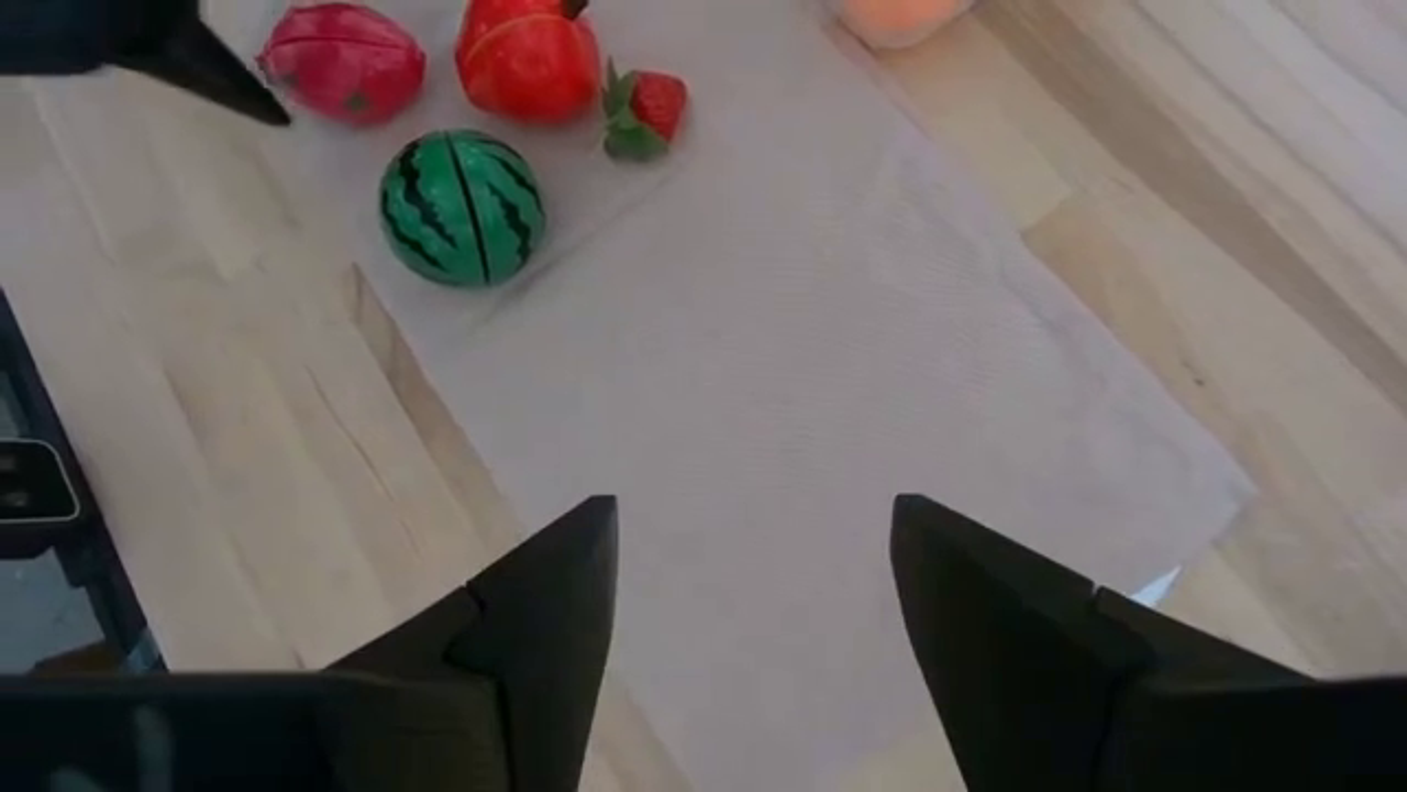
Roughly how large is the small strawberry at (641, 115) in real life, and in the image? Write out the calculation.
Physical size ≈ 3.4 cm
Edge pixels: (634, 158), (649, 72)
Apparent size = sqrt((649 - 634)^2 + (158 - 72)^2) = 87 px
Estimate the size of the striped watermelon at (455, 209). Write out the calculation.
Physical size ≈ 5.9 cm
Edge pixels: (381, 209), (541, 209)
Apparent size = 541 - 381 = 160 px
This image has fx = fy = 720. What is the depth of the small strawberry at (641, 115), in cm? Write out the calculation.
Distance from the camera = focal length * physical size / apparent size = 720 * 3.4 / 87 = 28.1 cm
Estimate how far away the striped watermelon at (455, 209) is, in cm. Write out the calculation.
Distance from the camera = focal length * physical size / apparent size = 720 * 5.9 / 160 = 26.6 cm
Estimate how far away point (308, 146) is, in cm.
34.1
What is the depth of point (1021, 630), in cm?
7.3
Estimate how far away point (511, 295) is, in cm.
31.2
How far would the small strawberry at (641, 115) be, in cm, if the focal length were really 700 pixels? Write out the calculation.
Distance from the camera = focal length * physical size / apparent size = 700 * 3.4 / 87 = 27.4 cm
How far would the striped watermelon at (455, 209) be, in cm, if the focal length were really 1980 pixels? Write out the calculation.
Distance from the camera = focal length * physical size / apparent size = 1980 * 5.9 / 160 = 73.0 cm
